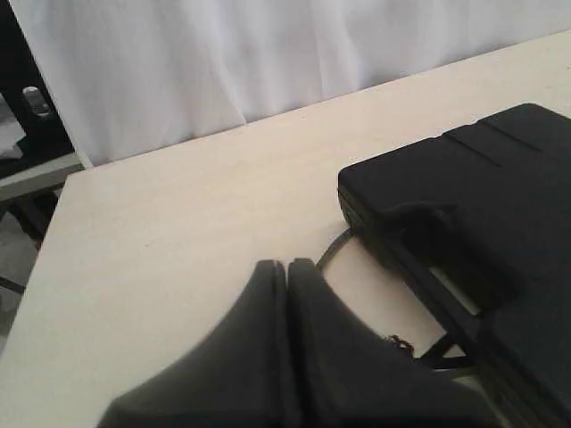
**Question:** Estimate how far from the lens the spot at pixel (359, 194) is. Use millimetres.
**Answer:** Around 364mm

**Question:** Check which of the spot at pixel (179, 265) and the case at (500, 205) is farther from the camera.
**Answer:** The spot at pixel (179, 265)

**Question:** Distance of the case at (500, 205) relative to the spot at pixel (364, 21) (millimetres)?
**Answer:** Around 423mm

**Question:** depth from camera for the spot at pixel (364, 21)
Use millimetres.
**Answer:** Around 650mm

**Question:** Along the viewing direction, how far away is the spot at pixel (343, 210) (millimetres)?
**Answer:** Around 417mm

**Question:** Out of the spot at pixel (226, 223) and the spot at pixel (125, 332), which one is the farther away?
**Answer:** The spot at pixel (226, 223)

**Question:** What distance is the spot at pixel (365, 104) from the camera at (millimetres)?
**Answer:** Around 645mm

